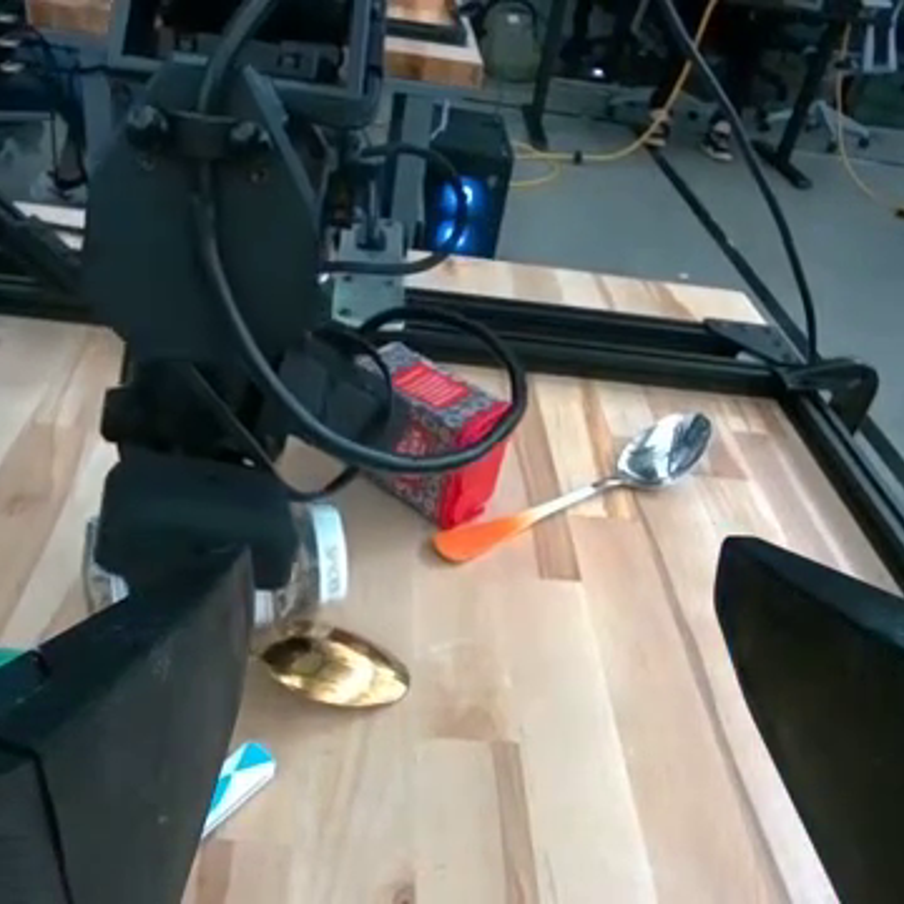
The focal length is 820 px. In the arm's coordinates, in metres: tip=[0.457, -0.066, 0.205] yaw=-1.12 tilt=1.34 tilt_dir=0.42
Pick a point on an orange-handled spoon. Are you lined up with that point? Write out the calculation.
Orange-handled spoon: pixel (664, 453)
Spot straight below the gripper: below the picture
Error right in the picture: about 0.149 m
Error up in the picture: about 0.321 m
Picture right, in the arm's axes = (cos(yaw), sin(yaw)) = (cos(-1.12), sin(-1.12)) = (0.436, -0.900)
Picture up, in the arm's axes = (-sin(yaw), cos(yaw)) = (0.900, 0.436)
Move = error right * picture right + error up * picture up = 0.149 * (0.436, -0.900) + 0.321 * (0.900, 0.436) = (0.354, 0.006) m
Goal = tip + move = (0.457, -0.066) + (0.354, 0.006) = (0.811, -0.060) m
Distance to move = sqrt(0.354^2 + 0.006^2) = 0.354 m
Lined up (within 0.02 m)? 0.354 >= 0.02, so no
